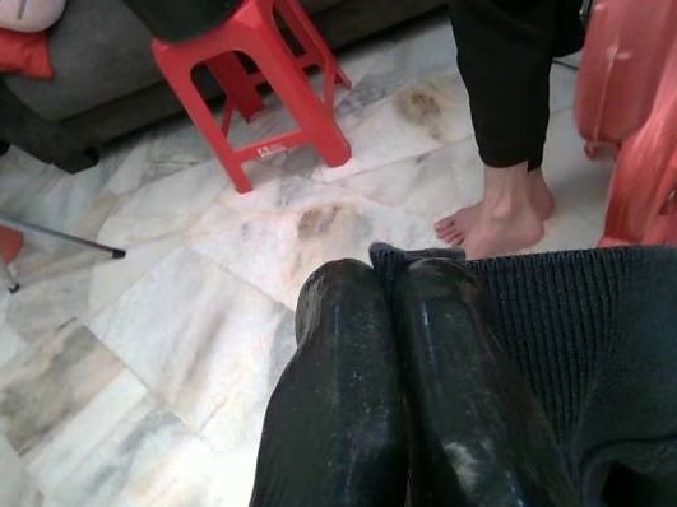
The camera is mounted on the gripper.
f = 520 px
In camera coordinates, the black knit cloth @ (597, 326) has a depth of 10 centimetres.
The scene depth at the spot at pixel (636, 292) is 11 centimetres.
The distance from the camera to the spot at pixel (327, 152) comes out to 124 centimetres.
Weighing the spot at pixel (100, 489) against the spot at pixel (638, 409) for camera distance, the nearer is the spot at pixel (638, 409).
